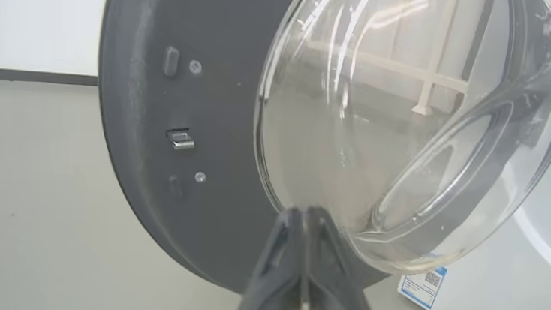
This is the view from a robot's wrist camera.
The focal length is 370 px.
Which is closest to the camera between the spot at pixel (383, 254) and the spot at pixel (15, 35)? the spot at pixel (383, 254)
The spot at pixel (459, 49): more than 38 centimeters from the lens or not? nope
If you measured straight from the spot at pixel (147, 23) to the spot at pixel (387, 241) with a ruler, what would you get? roughly 20.4 centimeters
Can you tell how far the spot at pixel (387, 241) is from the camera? roughly 25.6 centimeters
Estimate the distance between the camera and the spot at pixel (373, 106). roughly 21.8 centimeters
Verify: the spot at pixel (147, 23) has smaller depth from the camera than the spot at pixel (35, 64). yep
